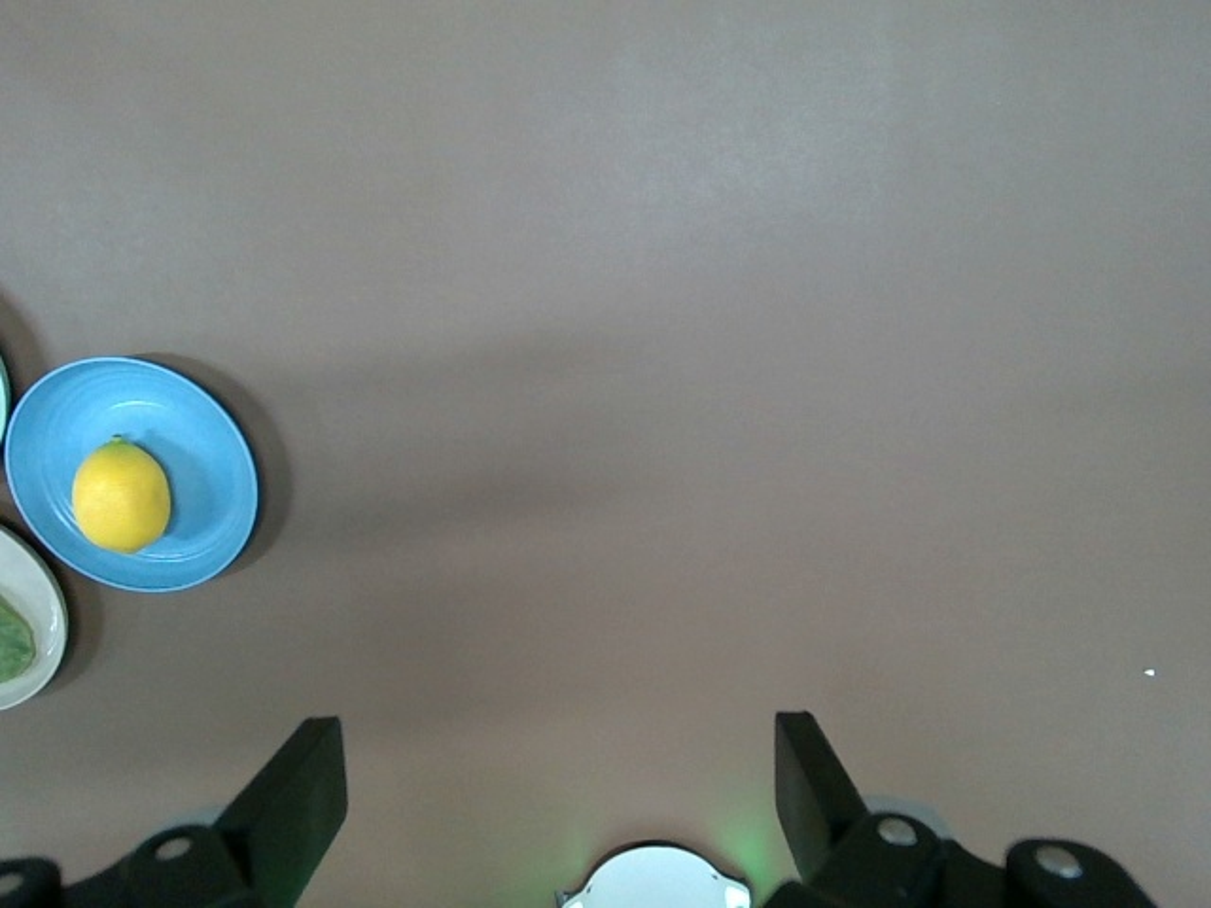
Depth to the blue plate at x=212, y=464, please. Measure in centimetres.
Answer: It's about 59.4 cm away.
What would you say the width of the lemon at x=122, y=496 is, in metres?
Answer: Looks like 0.076 m.
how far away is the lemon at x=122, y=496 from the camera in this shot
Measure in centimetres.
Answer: I'd say 55.0 cm.
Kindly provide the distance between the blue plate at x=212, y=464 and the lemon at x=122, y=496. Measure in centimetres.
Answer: roughly 6.8 cm
